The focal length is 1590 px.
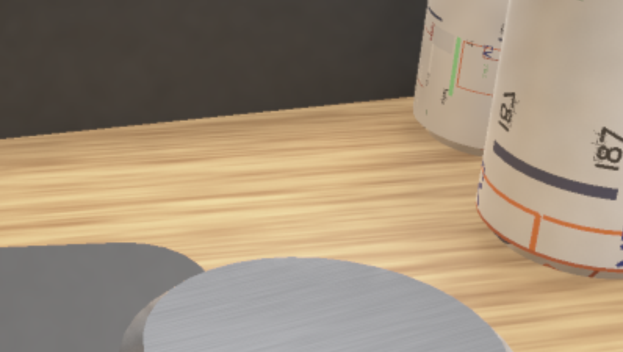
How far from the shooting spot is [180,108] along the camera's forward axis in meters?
0.64

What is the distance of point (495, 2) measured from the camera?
603mm

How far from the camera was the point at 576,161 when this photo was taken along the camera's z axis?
0.53 m

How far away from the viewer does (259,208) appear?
57.5 centimetres

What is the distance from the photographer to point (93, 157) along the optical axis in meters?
0.60

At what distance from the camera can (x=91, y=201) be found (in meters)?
0.57

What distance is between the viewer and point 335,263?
0.31 m
